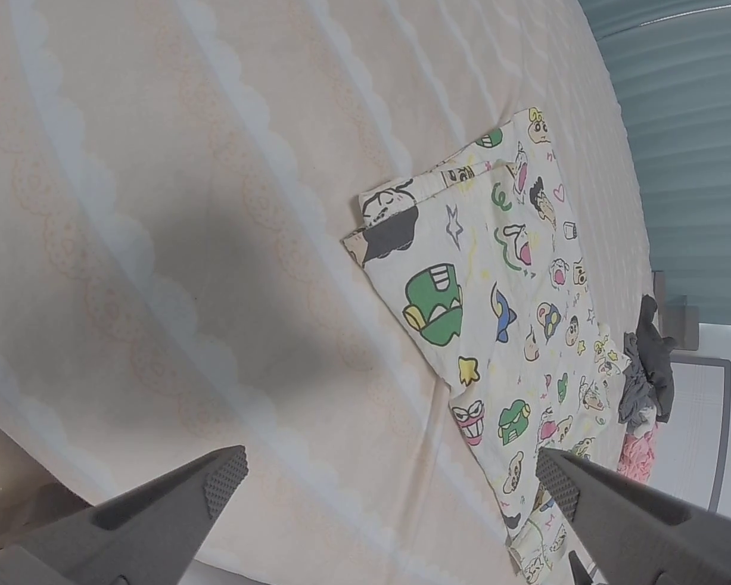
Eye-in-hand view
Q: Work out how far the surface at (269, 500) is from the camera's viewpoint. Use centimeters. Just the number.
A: 13.7
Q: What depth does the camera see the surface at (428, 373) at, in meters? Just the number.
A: 0.197
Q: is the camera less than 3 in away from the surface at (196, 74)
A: No.
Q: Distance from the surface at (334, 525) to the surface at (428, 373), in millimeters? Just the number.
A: 112
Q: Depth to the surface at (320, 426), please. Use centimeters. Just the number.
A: 15.3
